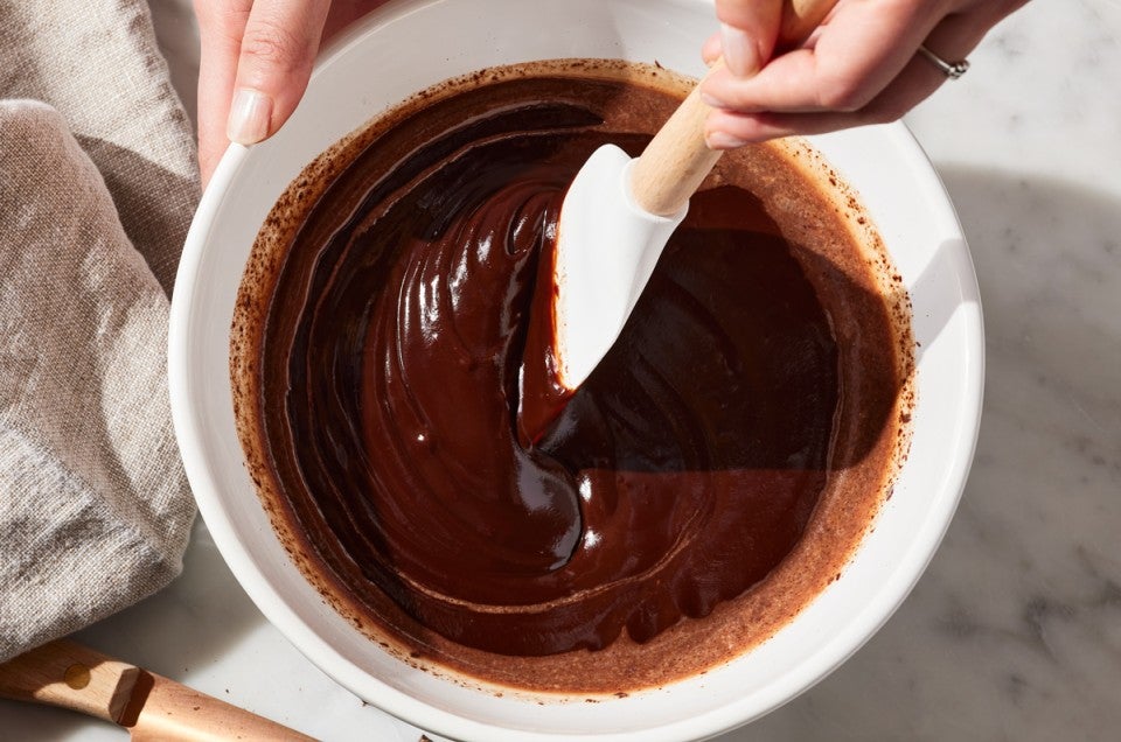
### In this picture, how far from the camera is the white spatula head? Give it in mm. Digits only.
441

